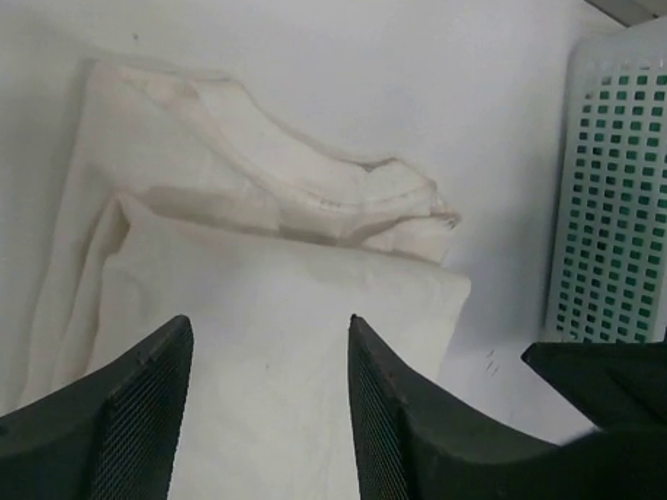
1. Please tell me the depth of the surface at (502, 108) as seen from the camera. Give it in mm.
404 mm
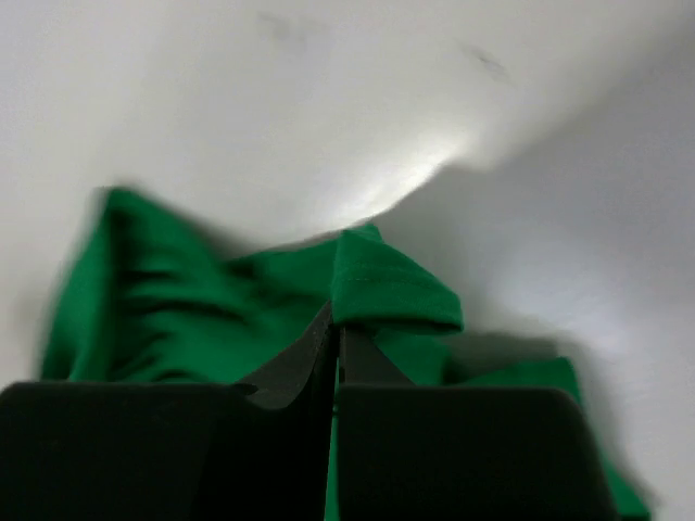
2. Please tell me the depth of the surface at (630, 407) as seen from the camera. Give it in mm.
185 mm
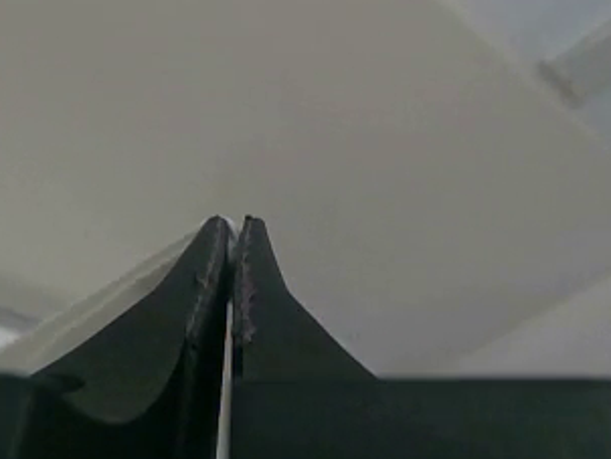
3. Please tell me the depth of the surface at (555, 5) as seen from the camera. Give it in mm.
720 mm
